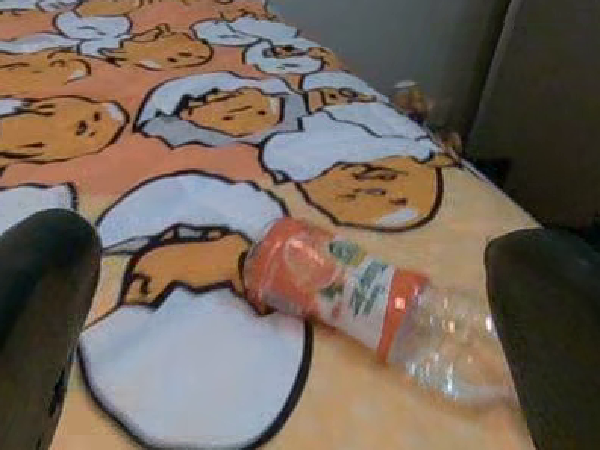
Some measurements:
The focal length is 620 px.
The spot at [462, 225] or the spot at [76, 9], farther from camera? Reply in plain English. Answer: The spot at [76, 9] is deeper.
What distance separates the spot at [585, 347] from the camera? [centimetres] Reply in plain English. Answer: The depth is 7.9 cm.
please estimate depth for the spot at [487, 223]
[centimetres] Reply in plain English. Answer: I'd say 47.6 cm.
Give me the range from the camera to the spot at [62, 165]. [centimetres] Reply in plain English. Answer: The spot at [62, 165] sits about 46.5 cm away.
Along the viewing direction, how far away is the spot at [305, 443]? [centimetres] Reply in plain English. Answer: That's 28.6 cm.
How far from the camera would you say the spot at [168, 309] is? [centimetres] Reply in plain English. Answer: That's 34.0 cm.
